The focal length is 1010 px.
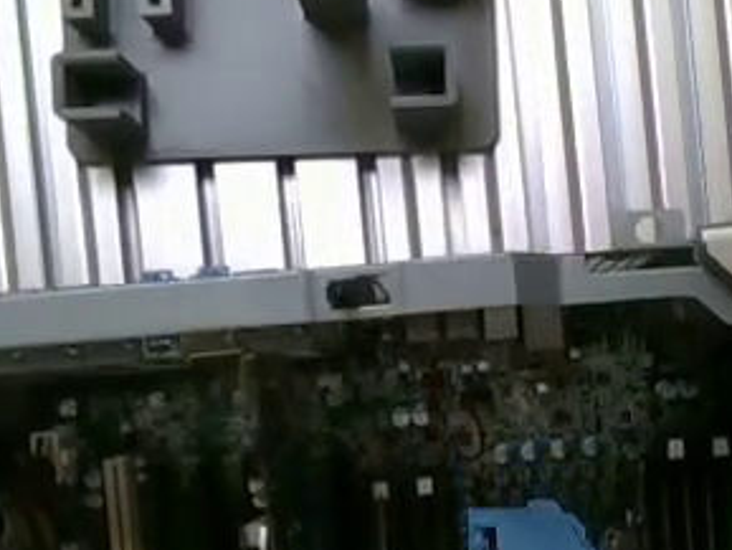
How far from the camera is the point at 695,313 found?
1.141 ft

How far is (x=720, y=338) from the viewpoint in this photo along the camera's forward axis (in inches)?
17.92

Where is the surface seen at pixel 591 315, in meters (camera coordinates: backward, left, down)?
(-0.458, -0.104, 0.019)

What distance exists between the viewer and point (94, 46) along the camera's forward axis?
0.507 m

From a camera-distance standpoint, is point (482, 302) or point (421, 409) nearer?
point (482, 302)

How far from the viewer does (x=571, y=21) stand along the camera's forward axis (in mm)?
498

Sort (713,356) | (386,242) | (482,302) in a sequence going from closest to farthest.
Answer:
(482,302) < (713,356) < (386,242)

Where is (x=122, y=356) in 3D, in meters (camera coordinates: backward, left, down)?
(-0.377, 0.089, 0.031)

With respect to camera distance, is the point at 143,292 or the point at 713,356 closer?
the point at 143,292

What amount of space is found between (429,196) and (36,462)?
8.62 inches

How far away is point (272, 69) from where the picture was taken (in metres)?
0.503

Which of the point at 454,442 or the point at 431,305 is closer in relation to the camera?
the point at 431,305

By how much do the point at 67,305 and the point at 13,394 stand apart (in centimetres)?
15.2

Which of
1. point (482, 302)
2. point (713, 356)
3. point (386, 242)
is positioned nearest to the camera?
point (482, 302)

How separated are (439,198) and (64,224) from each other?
0.180 meters

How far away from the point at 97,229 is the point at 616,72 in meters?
0.261

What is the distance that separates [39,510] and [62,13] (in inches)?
9.30

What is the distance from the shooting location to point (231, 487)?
46.9 centimetres

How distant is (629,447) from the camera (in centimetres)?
45.3

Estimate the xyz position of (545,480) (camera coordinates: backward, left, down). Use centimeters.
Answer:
(-45.4, -8.3, 9.5)

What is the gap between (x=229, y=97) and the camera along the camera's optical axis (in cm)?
50.3

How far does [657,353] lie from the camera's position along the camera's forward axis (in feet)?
1.504

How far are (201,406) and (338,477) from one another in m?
0.072
